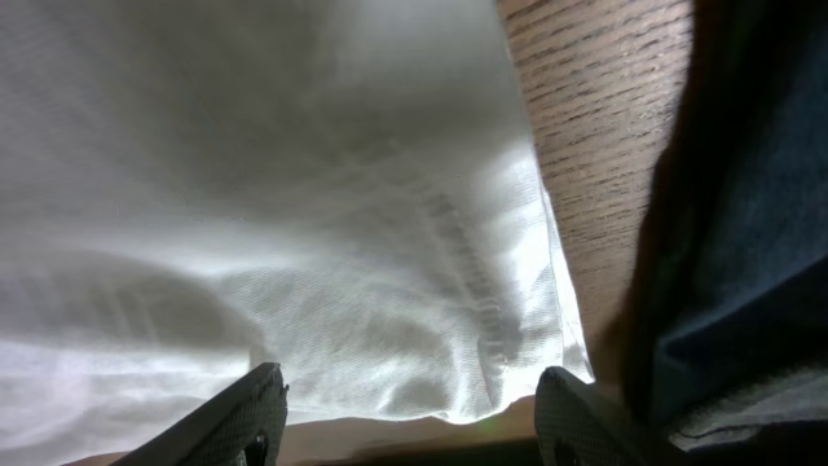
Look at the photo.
**Is the white cloth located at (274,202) to the gripper's left or to its right?**
Left

**Given the gripper's current pointing direction, how far ahead of the fingertips is the white cloth?**
0.005 meters

